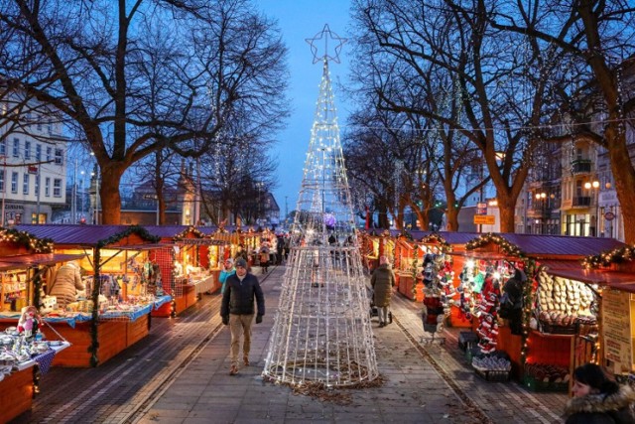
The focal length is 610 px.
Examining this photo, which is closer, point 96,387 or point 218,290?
point 96,387

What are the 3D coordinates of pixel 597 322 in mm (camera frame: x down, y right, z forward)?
(1499, 3815, 8242)

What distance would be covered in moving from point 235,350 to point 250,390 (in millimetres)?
1191

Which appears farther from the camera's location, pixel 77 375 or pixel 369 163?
pixel 369 163

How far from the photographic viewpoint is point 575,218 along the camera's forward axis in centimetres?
5319

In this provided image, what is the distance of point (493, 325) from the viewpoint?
11.2 metres

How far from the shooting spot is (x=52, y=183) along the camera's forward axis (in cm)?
5691

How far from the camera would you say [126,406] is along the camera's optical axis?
827 cm

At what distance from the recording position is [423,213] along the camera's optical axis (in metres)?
39.9

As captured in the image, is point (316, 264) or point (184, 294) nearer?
point (316, 264)

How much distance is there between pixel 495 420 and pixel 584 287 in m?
4.00

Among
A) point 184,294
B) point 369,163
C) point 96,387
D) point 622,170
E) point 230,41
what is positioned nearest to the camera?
point 96,387

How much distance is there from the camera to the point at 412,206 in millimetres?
41188

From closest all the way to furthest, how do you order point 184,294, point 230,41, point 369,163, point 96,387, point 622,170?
1. point 96,387
2. point 622,170
3. point 184,294
4. point 230,41
5. point 369,163

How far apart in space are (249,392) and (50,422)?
9.01 feet

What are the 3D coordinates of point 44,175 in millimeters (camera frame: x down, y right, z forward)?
(-3390, -25238, 55906)

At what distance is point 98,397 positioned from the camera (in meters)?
8.68

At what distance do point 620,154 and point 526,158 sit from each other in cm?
658

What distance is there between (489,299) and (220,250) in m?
16.6

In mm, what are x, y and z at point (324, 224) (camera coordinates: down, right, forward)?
(207, 119, 9719)

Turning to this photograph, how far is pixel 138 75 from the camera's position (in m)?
18.8

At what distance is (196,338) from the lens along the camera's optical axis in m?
13.8

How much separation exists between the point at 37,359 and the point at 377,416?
450cm
